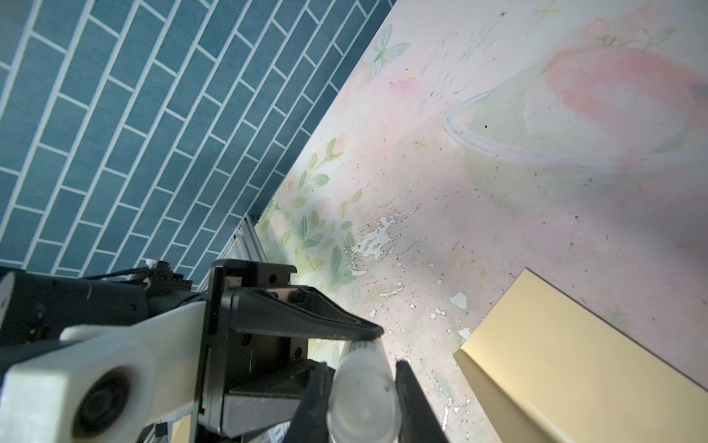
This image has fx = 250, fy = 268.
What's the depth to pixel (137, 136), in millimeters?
501 millimeters

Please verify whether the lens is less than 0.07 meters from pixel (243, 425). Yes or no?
No

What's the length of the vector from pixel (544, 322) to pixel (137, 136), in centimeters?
70.5 centimeters

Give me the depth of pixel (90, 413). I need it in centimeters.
8.0 centimeters

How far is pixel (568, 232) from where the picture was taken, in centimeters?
25.0 centimeters

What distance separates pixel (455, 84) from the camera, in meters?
0.393 meters

